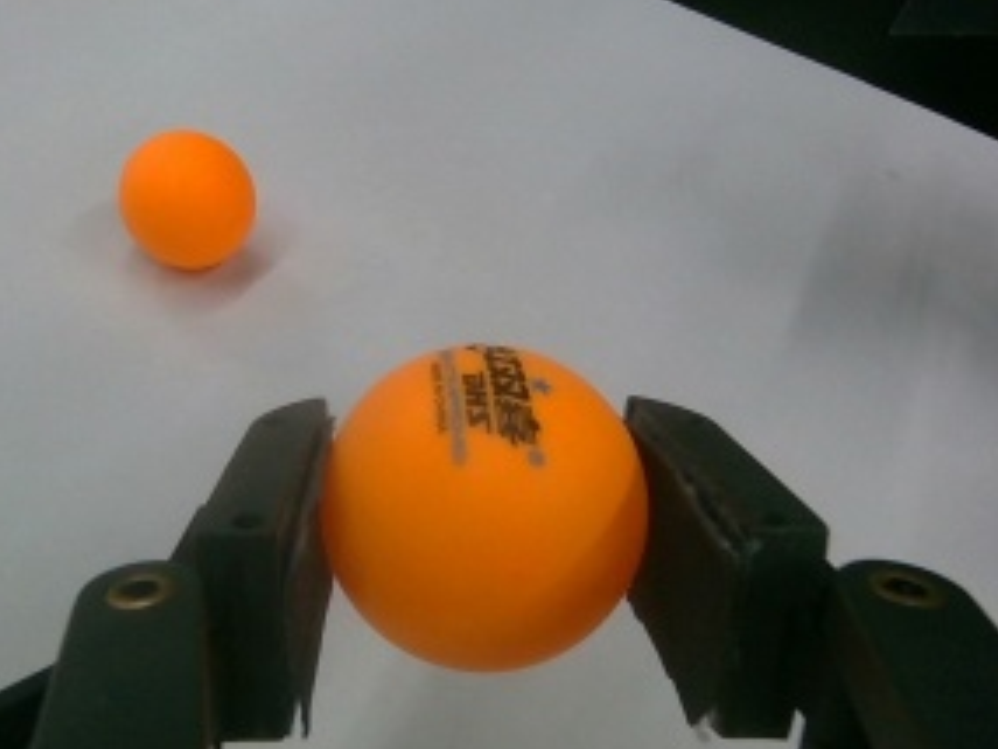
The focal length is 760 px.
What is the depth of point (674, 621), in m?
0.08
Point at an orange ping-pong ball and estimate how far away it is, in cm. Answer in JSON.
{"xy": [488, 495], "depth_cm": 6.7}
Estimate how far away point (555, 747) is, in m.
0.17
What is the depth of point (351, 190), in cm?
27.8
